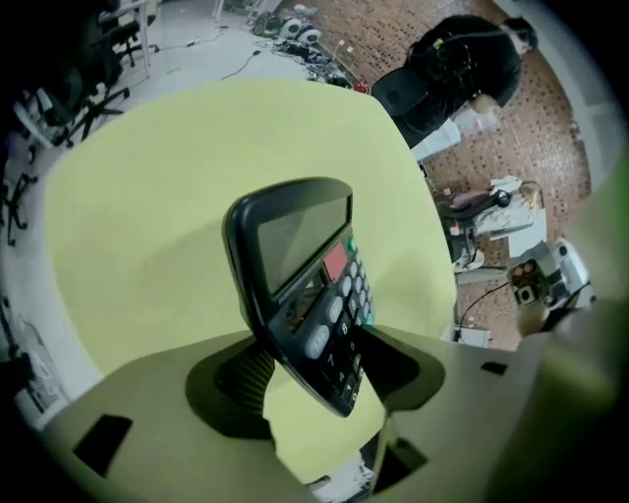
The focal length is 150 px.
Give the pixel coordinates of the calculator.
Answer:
(304, 285)

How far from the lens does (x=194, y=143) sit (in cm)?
10.1

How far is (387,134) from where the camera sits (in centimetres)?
24.1

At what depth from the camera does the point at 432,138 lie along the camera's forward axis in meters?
1.14

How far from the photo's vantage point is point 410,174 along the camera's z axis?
260mm

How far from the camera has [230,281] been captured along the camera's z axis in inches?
4.45
